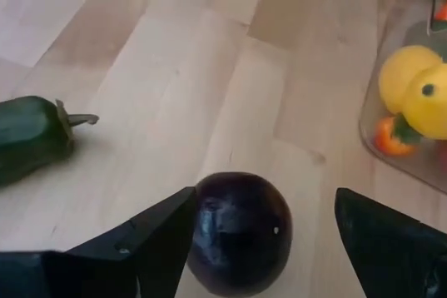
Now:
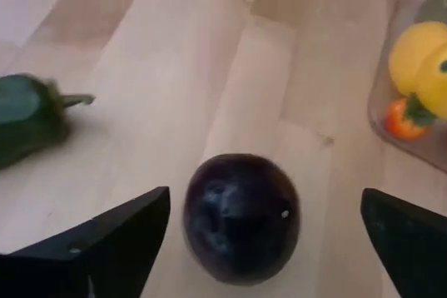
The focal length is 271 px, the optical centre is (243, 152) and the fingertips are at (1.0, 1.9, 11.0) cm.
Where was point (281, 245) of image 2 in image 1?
[273, 259]
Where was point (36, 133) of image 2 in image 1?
[43, 151]
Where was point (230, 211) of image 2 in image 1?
[225, 228]
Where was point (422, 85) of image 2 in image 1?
[408, 106]
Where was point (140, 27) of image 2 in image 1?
[143, 49]
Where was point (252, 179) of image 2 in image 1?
[245, 197]
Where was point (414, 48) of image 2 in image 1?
[402, 70]
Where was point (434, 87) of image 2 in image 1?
[419, 109]
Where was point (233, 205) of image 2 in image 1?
[228, 221]
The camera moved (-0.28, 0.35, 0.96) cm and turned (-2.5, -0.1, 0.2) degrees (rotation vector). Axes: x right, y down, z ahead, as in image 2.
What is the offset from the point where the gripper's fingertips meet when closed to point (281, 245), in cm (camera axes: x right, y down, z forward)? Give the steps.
In image 1: (273, 259)
Lens distortion: small
With the camera's turn undone = (273, 259) rotated by (2.5, 0.1, -0.2) degrees = (273, 245)
Disparity in x = 273 − 281 = -8 px, too small to triangulate
Depth by eye ≈ 12.7 cm
Right of the camera = (x − centre x) × depth / focal length = (281 − 243) × 12.7 / 271 = 1.8 cm
Down from the camera = (y − centre y) × depth / focal length = (245 − 152) × 12.7 / 271 = 4.4 cm
From the fingertips = (right, down, depth) − fingertips = (1.8, 4.4, 12.7) − (1.0, 1.9, 11.0) = (0.8, 2.5, 1.7) cm
Would closing now pinch that exact spot? no
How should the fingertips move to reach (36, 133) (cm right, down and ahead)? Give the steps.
In image 1: (43, 151)
Lens distortion: small
With the camera's turn undone = (43, 151) rotated by (2.5, 0.1, -0.2) degrees = (43, 140)
Disparity in x = 43 − 36 = 7 px, too small to triangulate
Depth by eye ≈ 14.3 cm
Right of the camera ≈ -11.1 cm
Down from the camera ≈ -1.0 cm
From the fingertips = (right, down, depth) − fingertips = (-11.1, -1.0, 14.3) − (1.0, 1.9, 11.0) = (-12.1, -2.9, 3.3) cm
Would closing now pinch that exact spot? no
